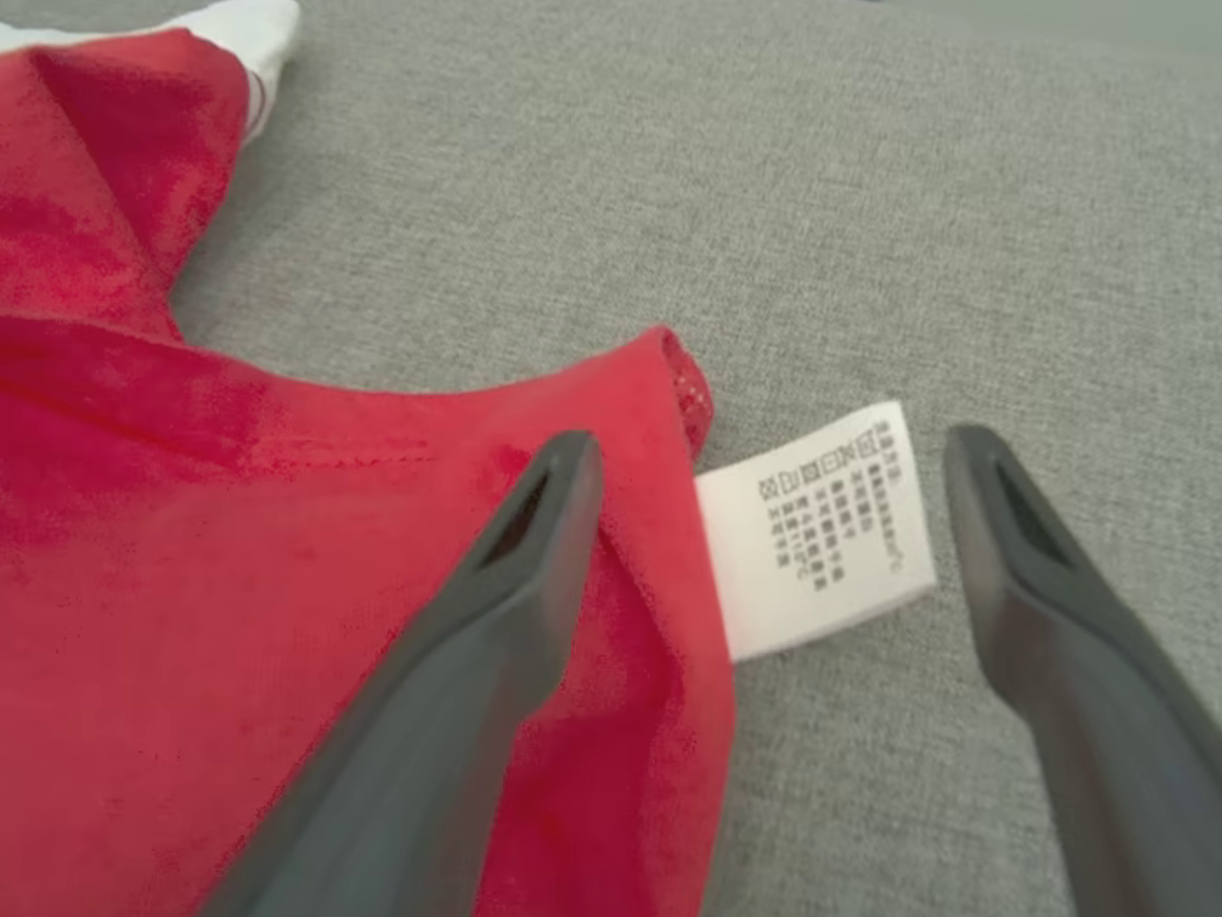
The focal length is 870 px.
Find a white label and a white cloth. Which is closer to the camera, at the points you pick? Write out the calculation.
White label: at (812, 512), depth ≈ 11.4 cm
White cloth: at (245, 23), depth ≈ 21.3 cm
Compare the depths: 11.4 < 21.3
Closer to the camera: white label
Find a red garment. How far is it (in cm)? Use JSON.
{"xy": [35, 556], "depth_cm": 13.0}
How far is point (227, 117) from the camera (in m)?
0.179
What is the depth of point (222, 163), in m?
0.181
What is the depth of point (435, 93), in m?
0.220
